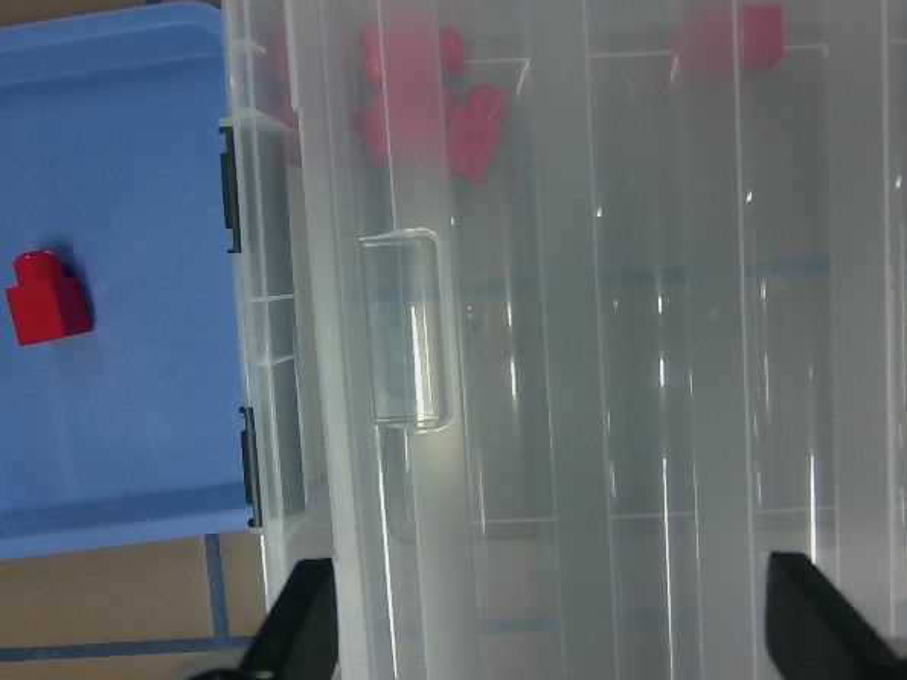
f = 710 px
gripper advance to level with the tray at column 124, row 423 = 31.2 cm
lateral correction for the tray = left
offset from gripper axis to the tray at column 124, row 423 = left: 26.4 cm, down: 5.0 cm
